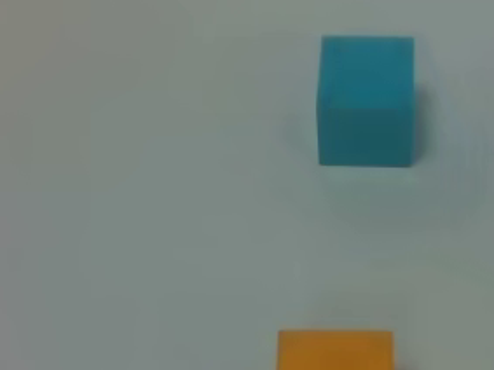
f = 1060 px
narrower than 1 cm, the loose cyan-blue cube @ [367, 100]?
No
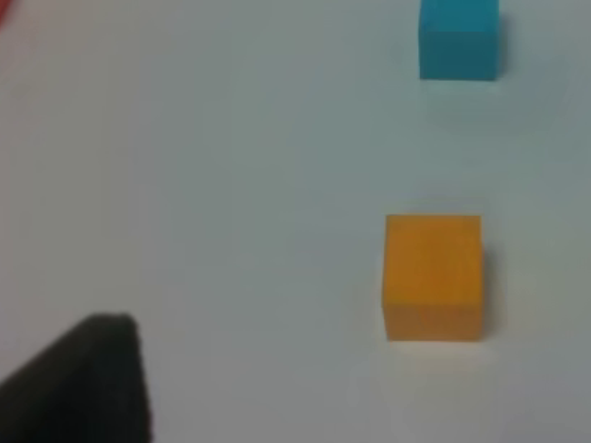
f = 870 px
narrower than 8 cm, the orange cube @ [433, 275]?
Yes
